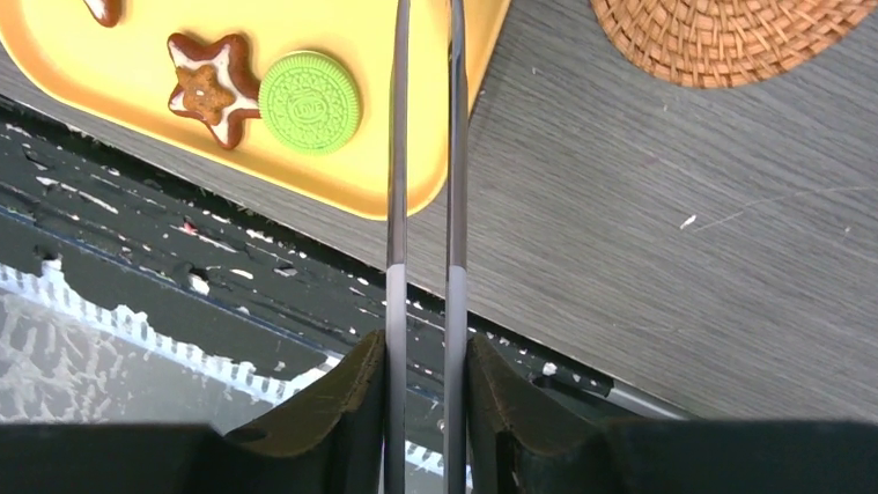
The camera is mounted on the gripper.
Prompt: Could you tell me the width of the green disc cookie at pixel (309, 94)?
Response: Approximately 0.044 m

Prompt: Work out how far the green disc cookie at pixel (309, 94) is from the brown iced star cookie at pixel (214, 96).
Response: Approximately 0.043 m

